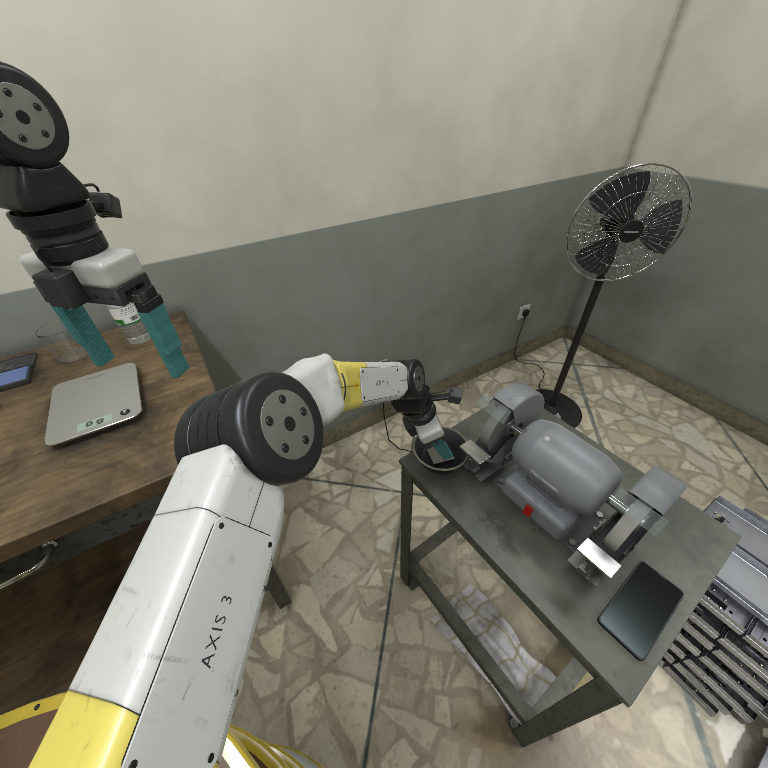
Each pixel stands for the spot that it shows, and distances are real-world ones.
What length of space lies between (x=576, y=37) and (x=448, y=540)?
6.512ft

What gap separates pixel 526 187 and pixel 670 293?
1021 mm

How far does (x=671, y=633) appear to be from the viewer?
60.4cm

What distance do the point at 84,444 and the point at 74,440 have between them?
29mm

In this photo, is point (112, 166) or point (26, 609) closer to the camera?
point (112, 166)

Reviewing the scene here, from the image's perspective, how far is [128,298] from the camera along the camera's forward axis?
0.393 metres

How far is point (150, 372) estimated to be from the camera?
88.0cm

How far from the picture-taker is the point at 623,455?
1757 mm

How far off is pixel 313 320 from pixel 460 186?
2.594 feet

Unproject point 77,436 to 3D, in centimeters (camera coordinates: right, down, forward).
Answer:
(-60.0, 10.3, 70.1)

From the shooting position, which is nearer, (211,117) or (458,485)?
(458,485)

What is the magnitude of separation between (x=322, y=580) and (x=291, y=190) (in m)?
1.363

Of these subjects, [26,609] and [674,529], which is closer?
[674,529]

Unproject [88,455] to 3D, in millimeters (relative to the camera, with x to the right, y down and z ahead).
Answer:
(-566, 137, 686)

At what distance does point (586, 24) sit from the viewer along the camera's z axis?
1.327 m

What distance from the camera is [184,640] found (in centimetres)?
21.1

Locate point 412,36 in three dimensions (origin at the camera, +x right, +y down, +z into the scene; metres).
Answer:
(0.084, -1.022, 1.053)

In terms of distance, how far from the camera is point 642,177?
1218mm

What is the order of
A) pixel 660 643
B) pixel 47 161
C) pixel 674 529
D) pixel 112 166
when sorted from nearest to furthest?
pixel 47 161
pixel 660 643
pixel 674 529
pixel 112 166

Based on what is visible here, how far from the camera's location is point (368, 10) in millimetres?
965

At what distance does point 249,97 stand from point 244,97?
0.042ft

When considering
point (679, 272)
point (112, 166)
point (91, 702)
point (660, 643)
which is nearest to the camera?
point (91, 702)

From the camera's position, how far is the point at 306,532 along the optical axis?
1497 mm
